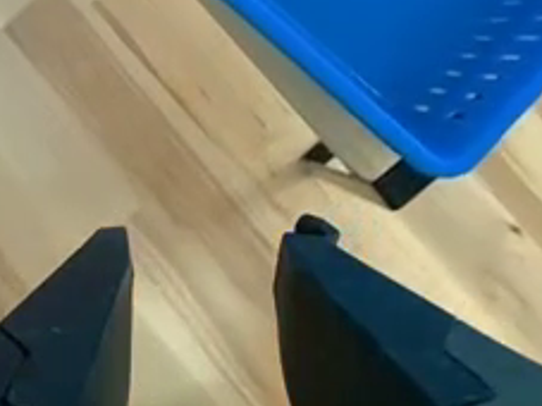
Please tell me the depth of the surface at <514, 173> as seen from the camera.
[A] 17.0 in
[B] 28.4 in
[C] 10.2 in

A

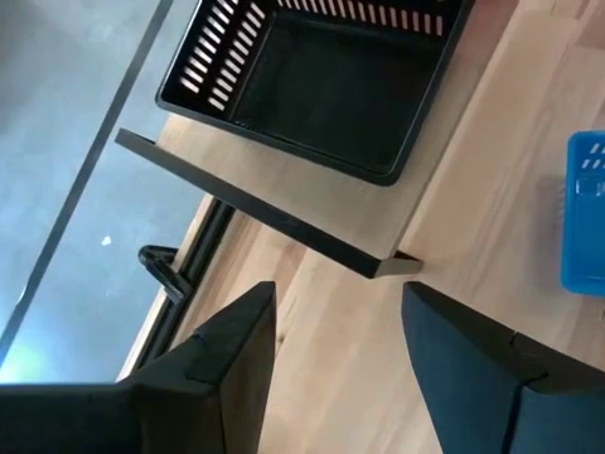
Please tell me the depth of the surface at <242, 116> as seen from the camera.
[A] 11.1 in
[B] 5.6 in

A

